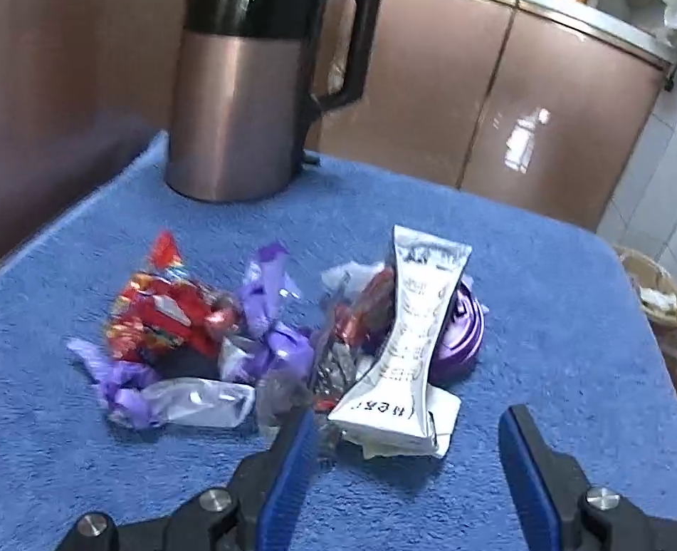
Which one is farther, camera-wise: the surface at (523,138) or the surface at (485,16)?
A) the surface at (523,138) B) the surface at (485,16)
A) the surface at (523,138)
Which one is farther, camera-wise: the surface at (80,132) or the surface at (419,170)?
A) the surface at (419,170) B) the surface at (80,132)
A) the surface at (419,170)
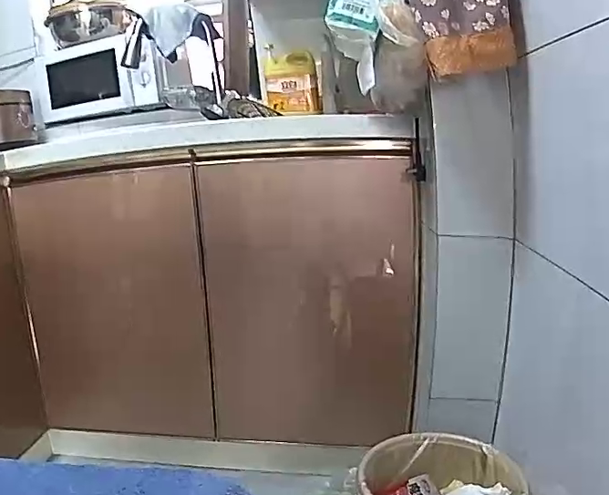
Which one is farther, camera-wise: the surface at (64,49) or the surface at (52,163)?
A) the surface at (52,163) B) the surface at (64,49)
B) the surface at (64,49)
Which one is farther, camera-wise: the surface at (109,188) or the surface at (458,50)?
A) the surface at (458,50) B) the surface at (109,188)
B) the surface at (109,188)
